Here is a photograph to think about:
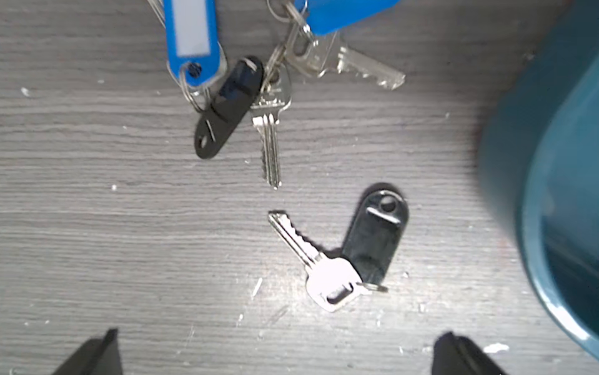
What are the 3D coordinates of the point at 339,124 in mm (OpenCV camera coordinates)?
(17, -27, 187)

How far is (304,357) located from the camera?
8.52 inches

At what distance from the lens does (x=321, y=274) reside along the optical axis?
203 mm

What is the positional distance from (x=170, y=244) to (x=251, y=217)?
0.136 ft

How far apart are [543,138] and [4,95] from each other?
0.215m

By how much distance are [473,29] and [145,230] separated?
0.170m

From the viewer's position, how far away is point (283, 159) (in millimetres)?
191

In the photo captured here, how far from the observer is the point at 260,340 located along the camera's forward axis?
0.702 feet

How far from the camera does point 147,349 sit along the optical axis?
0.705 ft

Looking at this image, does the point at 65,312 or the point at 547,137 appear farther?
the point at 65,312

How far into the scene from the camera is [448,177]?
7.64 inches

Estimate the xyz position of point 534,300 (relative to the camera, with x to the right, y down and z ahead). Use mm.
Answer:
(106, 46, 209)

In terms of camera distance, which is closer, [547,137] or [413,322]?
[547,137]

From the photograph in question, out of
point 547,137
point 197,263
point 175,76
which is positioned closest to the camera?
point 547,137

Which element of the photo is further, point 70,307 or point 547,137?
point 70,307

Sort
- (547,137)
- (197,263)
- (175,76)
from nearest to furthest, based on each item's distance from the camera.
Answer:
1. (547,137)
2. (175,76)
3. (197,263)

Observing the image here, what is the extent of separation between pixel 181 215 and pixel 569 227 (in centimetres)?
17.3

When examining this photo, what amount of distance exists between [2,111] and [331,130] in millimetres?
154

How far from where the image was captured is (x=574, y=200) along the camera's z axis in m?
0.194

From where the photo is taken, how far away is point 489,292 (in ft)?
0.683

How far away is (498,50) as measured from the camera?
0.591 ft

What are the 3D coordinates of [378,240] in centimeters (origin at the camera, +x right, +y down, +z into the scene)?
(3.5, 2.1, 19.8)

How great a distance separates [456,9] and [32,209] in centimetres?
21.2
